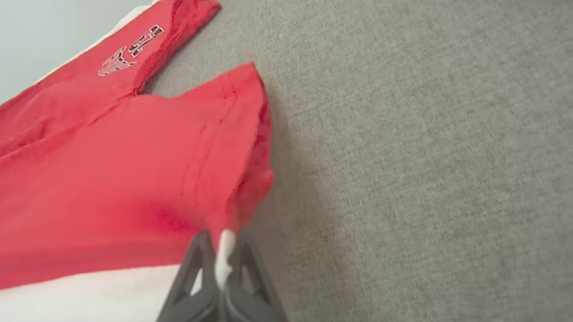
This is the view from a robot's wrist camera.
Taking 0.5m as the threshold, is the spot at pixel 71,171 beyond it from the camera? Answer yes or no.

No.

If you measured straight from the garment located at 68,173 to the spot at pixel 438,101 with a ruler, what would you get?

~0.190m.

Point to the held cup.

No held cup in view, so I can't say.

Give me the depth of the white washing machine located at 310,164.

I don't see the white washing machine anywhere in the frame.

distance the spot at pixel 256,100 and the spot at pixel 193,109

~0.038m.

